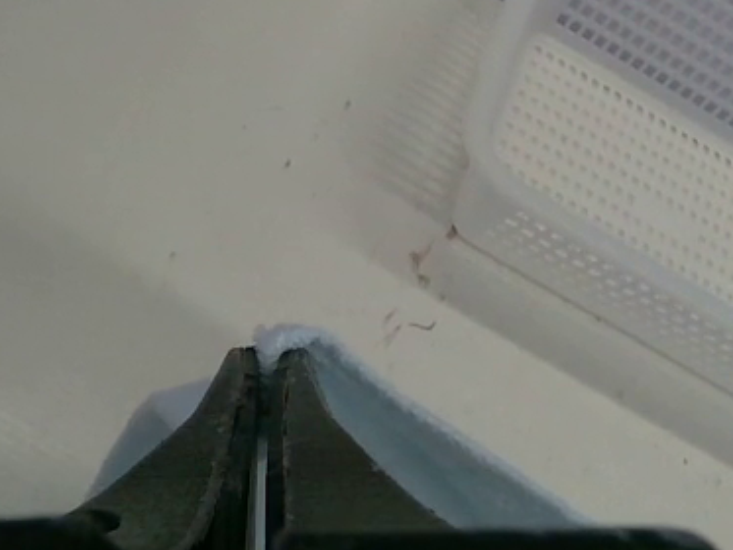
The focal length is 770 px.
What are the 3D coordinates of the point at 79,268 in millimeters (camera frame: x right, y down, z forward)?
(-144, -3, 376)

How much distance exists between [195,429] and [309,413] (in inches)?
0.64

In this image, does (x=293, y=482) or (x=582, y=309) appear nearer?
(x=293, y=482)

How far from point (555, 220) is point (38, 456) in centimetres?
25.7

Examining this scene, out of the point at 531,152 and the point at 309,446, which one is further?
the point at 531,152

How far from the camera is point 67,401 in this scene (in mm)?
350

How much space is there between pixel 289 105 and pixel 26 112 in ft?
0.49

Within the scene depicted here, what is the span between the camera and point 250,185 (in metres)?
0.43

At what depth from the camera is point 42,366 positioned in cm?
35.2

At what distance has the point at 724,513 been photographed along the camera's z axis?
0.45 m

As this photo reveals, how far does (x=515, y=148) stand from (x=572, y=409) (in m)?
0.17

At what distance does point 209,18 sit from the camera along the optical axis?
460 millimetres

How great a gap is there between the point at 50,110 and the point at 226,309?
14.6 cm

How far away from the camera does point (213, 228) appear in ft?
1.34

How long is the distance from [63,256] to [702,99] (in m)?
0.45

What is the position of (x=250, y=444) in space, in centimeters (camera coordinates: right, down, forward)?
(-1.5, 2.2, 10.1)

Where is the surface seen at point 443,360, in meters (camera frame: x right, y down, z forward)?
(0.041, 0.047, 0.428)

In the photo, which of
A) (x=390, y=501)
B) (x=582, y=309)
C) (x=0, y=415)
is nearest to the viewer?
(x=390, y=501)

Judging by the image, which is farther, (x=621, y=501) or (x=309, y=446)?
(x=621, y=501)

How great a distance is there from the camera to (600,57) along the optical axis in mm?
552

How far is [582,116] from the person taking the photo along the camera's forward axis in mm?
533

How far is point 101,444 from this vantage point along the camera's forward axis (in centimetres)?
34.9

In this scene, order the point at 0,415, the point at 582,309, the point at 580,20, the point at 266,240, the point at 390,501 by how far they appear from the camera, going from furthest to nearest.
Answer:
the point at 580,20, the point at 582,309, the point at 266,240, the point at 0,415, the point at 390,501
